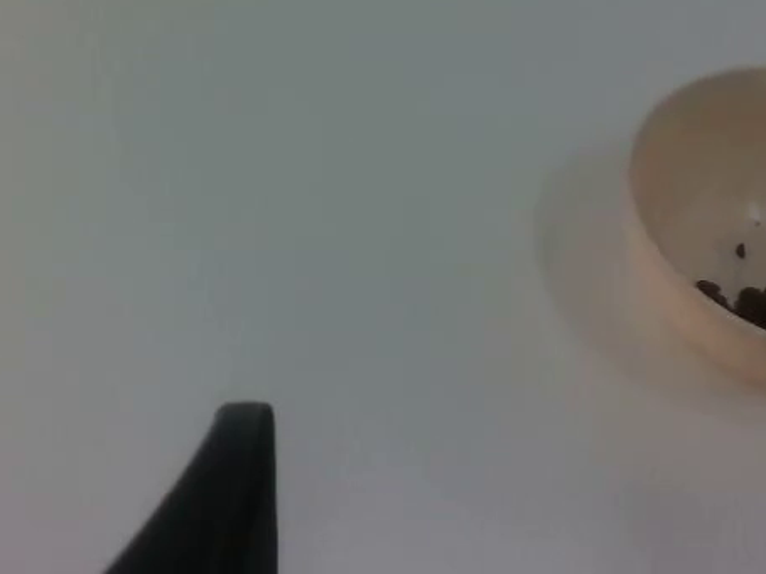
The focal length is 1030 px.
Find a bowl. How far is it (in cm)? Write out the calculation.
Location: (731, 164)
Opposite edges: (732, 71), (732, 368)
Apparent size = 368 - 71 = 297 px
True size ~ 13.0 cm
Depth = focal length * true size / apparent size = 1030 * 13.0 / 297 = 45.1 cm
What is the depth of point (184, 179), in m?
0.513
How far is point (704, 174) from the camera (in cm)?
47.9
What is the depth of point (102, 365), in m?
0.446
